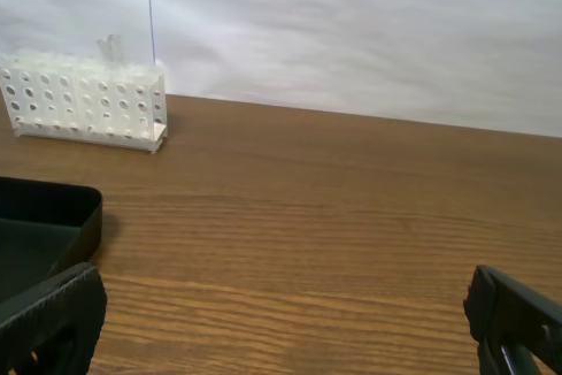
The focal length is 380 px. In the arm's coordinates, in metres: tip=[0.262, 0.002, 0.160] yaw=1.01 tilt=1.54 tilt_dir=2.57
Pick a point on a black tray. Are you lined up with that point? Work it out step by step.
Black tray: at (35, 237)
Spot straight below the gripper: below the picture
Error right in the picture ≈ -0.205 m
Error up in the picture ≈ 0.180 m
Picture right, in the arm's axes = (cos(yaw), sin(yaw)) = (cos(1.01), sin(1.01)) = (0.532, 0.847)
Picture up, in the arm's axes = (-sin(yaw), cos(yaw)) = (-0.847, 0.532)
Move = error right × picture right + error up × picture up = -0.205 × (0.532, 0.847) + 0.180 × (-0.847, 0.532) = (-0.262, -0.078) m
Goal = tip + move = (0.262, 0.002) + (-0.262, -0.078) = (0.000, -0.076) m
Distance to move = √((-0.262)² + (-0.078)²) = 0.273 m
Lined up (within 0.02 m)? 0.273 ≥ 0.02, so no
